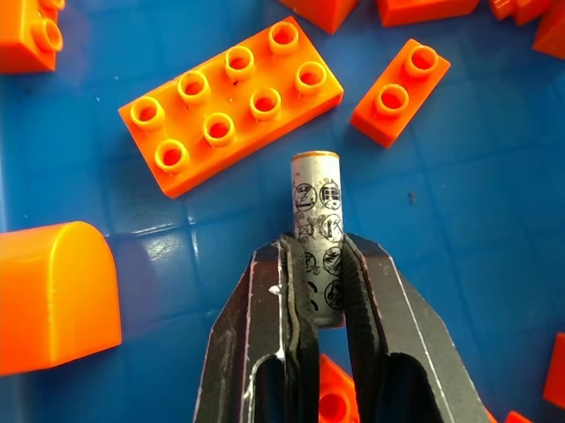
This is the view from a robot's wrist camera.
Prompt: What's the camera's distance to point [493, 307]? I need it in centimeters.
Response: 10.9 cm.

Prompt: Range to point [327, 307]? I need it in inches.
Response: 3.5 in.

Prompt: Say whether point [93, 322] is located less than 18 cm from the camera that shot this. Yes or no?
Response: Yes.

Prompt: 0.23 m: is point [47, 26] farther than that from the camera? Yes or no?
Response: No.

